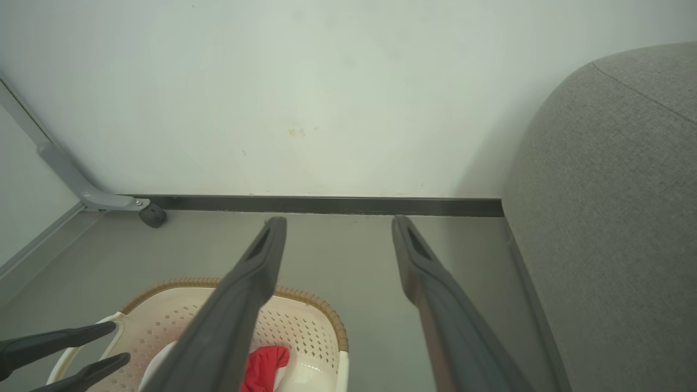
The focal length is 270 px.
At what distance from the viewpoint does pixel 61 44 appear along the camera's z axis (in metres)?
0.44

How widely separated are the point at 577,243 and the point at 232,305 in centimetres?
29.2

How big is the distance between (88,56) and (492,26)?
26.18 inches

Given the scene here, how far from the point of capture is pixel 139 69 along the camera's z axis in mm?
454

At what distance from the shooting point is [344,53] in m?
0.38

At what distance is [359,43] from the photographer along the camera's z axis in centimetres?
37.2

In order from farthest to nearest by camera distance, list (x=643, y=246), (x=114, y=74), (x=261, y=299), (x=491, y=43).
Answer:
(x=114, y=74)
(x=491, y=43)
(x=643, y=246)
(x=261, y=299)

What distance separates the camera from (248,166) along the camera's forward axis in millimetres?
560

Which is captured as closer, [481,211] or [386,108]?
[386,108]

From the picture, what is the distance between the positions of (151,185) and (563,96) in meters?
0.83

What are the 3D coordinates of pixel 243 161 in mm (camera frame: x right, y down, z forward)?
(-223, -114, 554)

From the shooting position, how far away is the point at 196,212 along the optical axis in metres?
0.68

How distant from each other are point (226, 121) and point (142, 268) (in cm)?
36.9

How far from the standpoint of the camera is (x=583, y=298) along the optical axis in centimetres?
22.6

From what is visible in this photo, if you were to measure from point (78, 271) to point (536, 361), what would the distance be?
901 millimetres

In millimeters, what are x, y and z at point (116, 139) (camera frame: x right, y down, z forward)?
(-520, -172, 573)

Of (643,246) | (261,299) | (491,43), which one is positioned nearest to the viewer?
(261,299)

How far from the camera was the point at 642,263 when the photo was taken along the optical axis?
6.82 inches

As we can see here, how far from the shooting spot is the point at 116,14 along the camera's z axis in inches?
15.62

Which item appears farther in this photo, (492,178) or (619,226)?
(492,178)

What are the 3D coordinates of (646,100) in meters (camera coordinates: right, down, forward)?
(0.235, -0.092, 0.198)

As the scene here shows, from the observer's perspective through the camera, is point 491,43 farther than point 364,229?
No

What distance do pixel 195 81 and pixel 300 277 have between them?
1.283 feet
